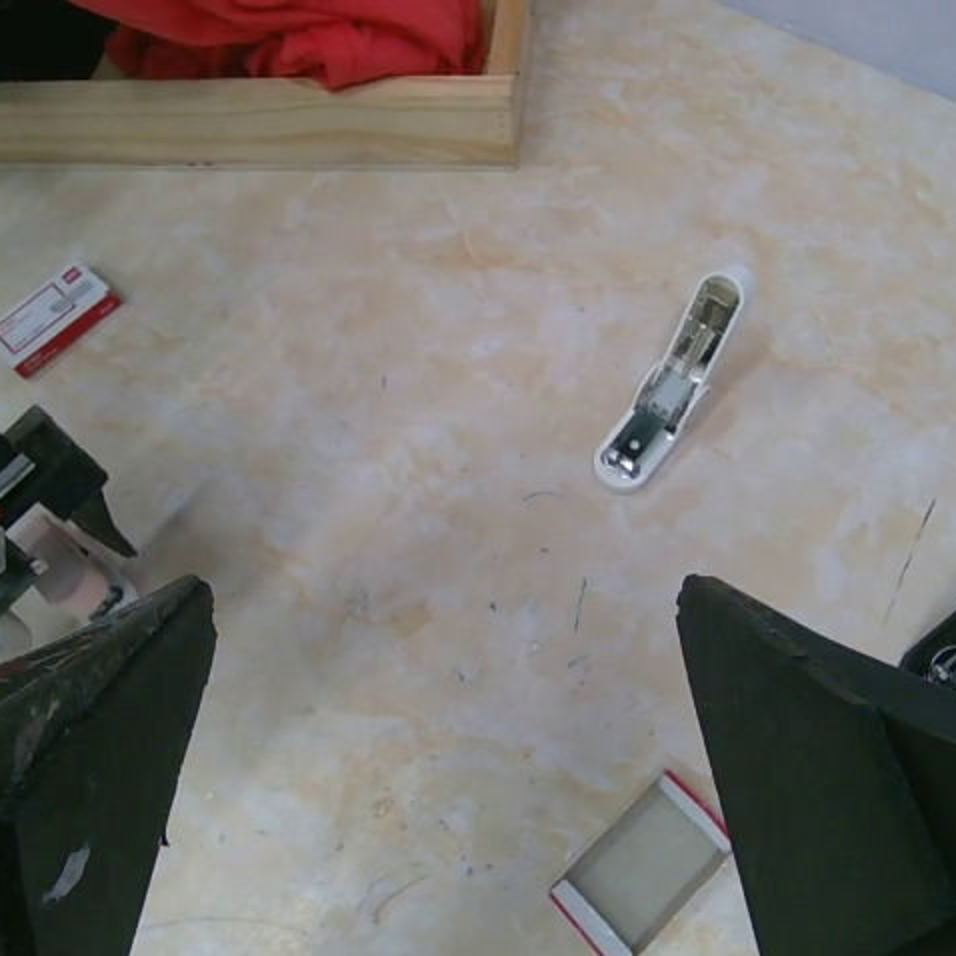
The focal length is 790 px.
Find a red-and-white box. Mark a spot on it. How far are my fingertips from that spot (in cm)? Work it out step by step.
Where the fingertips would meet: pixel (452, 593), depth ≈ 14.9 cm
Red-and-white box: pixel (69, 305), depth ≈ 43.4 cm
Forward = object depth - fingertip depth = 43.4 - 14.9 = 28.5 cm
Right of the fingertips ≈ -22.1 cm
Down from the fingertips ≈ -12.1 cm
Total distance = sqrt(forward^2 + right^2 + down^2) = sqrt(28.5^2 + (-22.1)^2 + (-12.1)^2) = 38.0 cm
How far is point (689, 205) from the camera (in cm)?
43.5
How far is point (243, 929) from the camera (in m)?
0.310
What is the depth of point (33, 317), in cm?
43.3
